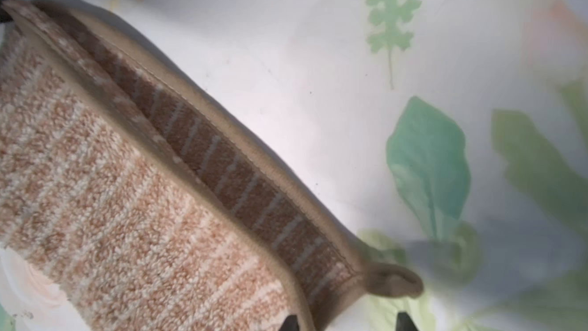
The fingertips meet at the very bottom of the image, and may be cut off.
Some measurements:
Q: At what distance from the camera does the brown striped dishcloth at (77, 148) appear? No need to be exact.
A: 15 cm.
Q: What's the left-right separation from the fingertips to the brown striped dishcloth at (77, 148)? No need to be exact.
A: Left by 13 cm.
Q: how much up/down does the arm need to go, in the tool frame, to face the brown striped dishcloth at (77, 148) straight on
No need to be exact.
A: Up by 2 cm.
